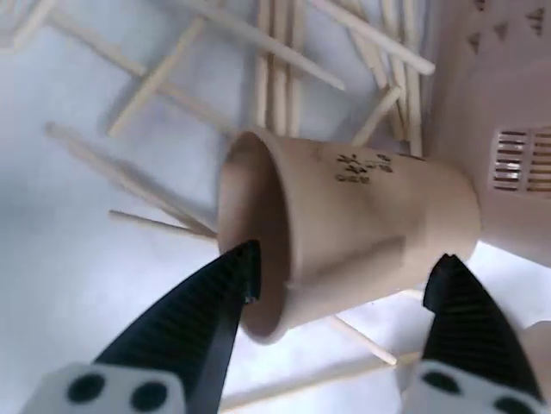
1. What's the camera depth reading for the basket wall at 508,113?
Options: 0.277 m | 0.068 m | 0.137 m | 0.560 m
0.137 m
2. Tell me which of the spot at 190,225 and the spot at 315,264 sits nearer to the lens.
Options: the spot at 315,264 | the spot at 190,225
the spot at 315,264
3. Which is farther away in this picture, the spot at 303,235 or the spot at 411,72?
Options: the spot at 411,72 | the spot at 303,235
the spot at 411,72
4. What distance is there between the spot at 417,135 and the basket wall at 508,113?
Options: 0.096 m | 0.259 m | 0.158 m | 0.058 m
0.058 m
5. Calculate the distance from the spot at 190,225 to the spot at 170,191.
0.019 m
6. What is the distance between the spot at 315,264 and the spot at 442,90, measured point to point?
Options: 0.187 m | 0.112 m
0.112 m
